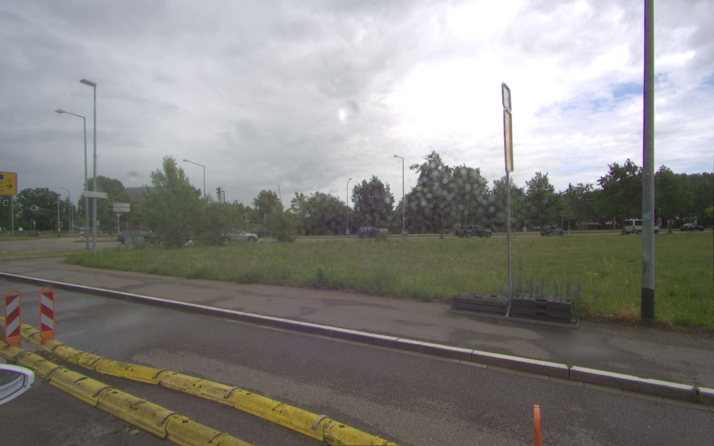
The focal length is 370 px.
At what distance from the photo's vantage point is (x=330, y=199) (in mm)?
71416

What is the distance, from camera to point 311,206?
6451 cm

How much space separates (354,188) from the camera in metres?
69.0

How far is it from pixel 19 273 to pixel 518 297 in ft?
51.3

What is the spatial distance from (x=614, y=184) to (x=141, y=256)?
60628mm

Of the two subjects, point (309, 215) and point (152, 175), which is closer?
point (152, 175)

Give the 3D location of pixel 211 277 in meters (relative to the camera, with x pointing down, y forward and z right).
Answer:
(1.33, 10.52, -4.22)

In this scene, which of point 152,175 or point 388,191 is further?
point 388,191

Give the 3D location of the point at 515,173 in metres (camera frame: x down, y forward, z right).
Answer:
(-0.89, 5.97, 2.59)

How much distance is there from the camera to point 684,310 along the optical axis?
5354mm

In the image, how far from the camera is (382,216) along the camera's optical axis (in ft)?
257

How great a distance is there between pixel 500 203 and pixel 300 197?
4137cm

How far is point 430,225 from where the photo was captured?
258 ft

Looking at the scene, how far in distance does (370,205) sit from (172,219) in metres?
47.2

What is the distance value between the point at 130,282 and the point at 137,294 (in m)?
2.10

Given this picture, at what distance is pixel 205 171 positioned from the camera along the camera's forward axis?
49.7 metres

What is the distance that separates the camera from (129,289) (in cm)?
905

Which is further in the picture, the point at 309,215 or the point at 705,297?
the point at 309,215

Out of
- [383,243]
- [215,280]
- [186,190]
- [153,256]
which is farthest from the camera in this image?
[383,243]

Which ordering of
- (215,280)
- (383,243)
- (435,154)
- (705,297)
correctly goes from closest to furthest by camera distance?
(705,297) → (215,280) → (383,243) → (435,154)

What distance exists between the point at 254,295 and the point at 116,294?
355cm

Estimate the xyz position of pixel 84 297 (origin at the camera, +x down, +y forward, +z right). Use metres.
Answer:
(1.55, 8.75, -6.54)

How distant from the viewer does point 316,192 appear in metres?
66.3
